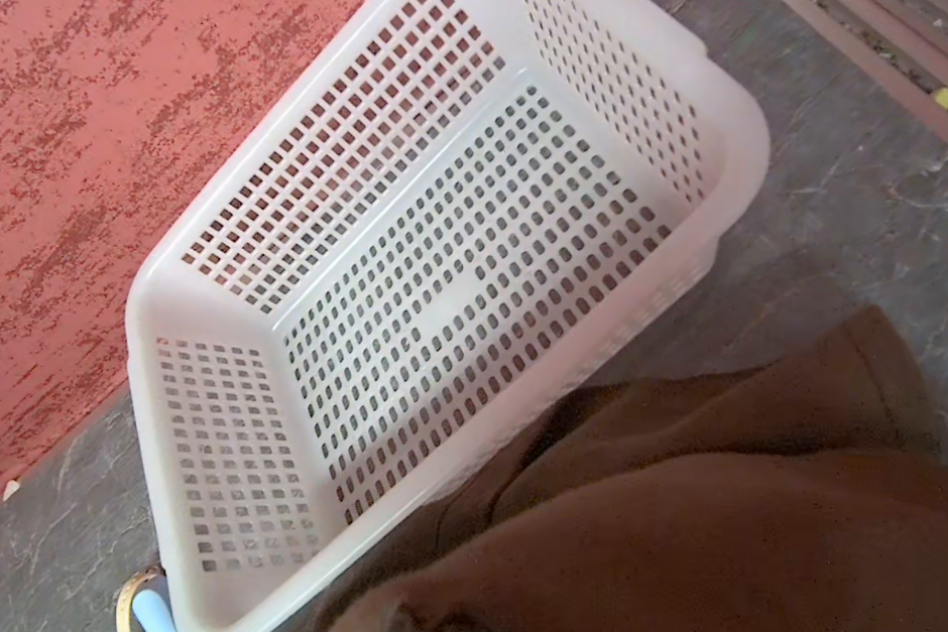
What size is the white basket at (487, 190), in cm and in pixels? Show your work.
True span ≈ 35.1 cm
Opposite edges: (158, 536), (657, 8)
Span in pixels = √((657 - 158)² + (536 - 8)²) = 726 px
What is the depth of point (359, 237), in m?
0.49
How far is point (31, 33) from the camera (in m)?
0.41
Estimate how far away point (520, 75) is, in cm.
46.0
